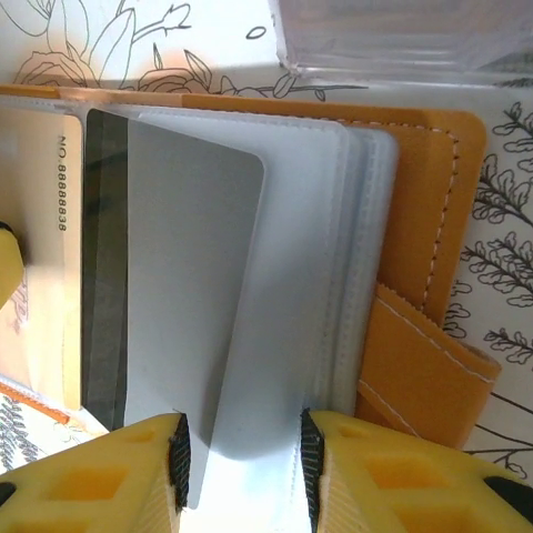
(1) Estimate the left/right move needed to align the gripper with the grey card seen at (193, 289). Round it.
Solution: left 1 cm
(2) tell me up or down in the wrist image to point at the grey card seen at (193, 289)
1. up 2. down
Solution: 1
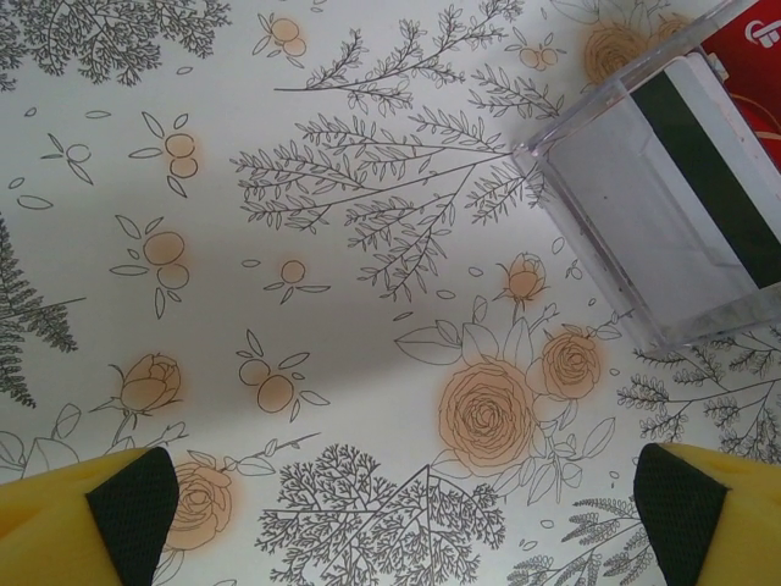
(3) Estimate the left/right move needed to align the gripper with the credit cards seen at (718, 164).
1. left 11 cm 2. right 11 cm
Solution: 2
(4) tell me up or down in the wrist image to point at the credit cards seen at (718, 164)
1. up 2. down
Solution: 1
